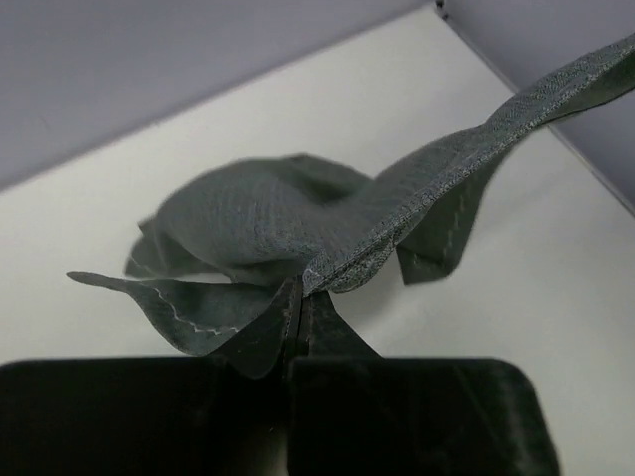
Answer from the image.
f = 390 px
[request] Depth reading at the spot at pixel (534, 235) (centimetres)? Answer in JSON.
[reply] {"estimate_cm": 54}
[request] Report the depth value at the spot at pixel (126, 378). (in centimetres) Answer in JSON.
[reply] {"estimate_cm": 3}
[request] In this picture, how far from the camera is the spot at pixel (176, 144) (centimetres)? Answer in JSON.
[reply] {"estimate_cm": 54}
[request] the depth at the spot at pixel (445, 78) (centimetres)? Answer in JSON.
[reply] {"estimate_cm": 64}
